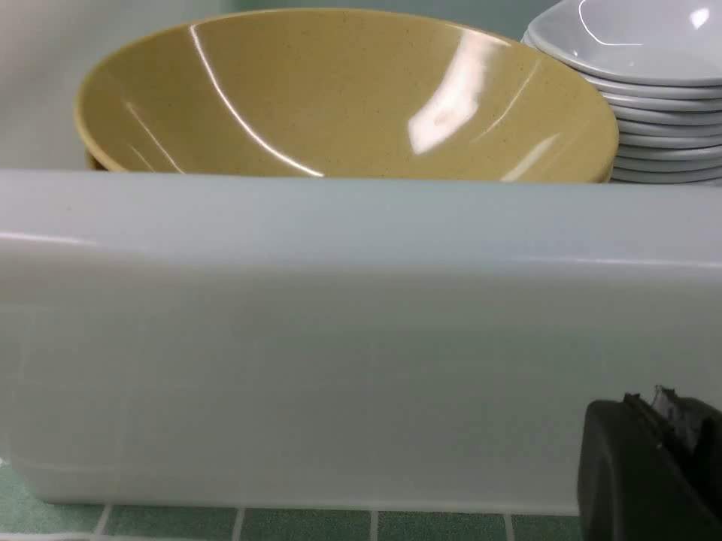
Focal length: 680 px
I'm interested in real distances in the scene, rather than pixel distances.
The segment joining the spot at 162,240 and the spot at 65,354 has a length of 0.050 m.
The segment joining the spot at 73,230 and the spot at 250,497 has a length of 0.128 m.
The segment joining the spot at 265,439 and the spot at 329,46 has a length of 0.238 m.
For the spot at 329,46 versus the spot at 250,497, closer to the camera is the spot at 250,497.
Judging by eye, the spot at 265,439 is 0.206 m from the camera.
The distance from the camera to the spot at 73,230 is 0.150 m.
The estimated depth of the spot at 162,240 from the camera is 0.149 m.
